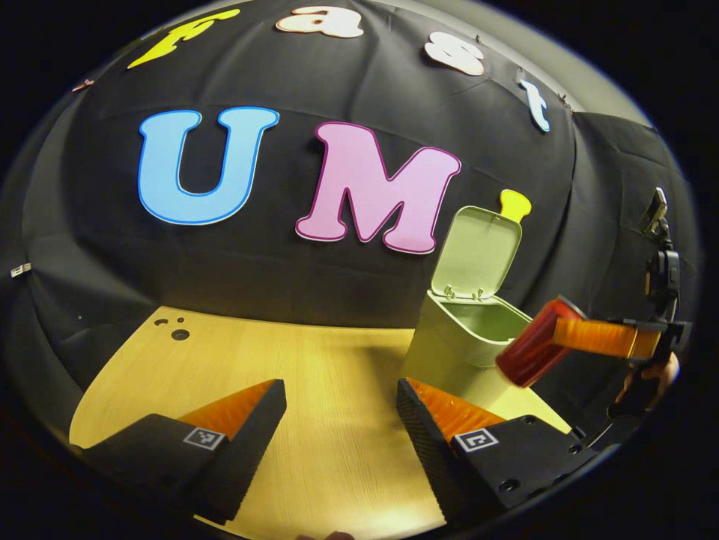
What distance separates pixel <481, 226> from the camera? Reply in plain English. Around 41.4 centimeters.
distance camera pixel <375, 159>
Reply in plain English. Approximately 44.7 centimeters.
Guess how far pixel <487, 214> is from the lens. Reply in plain English. About 40.5 centimeters from the camera.
Say whether pixel <481, 182> is located less than 100 centimeters from the camera that shot this. Write 1 for yes and 0 for no. 1
What is the depth separation between pixel <172, 415> and pixel <164, 213>, the farther of the two? Reply in plain English. Around 11.1 centimeters, I think.
Pixel <479, 307> — depth? Reply in plain English. Its depth is about 47.9 centimeters.
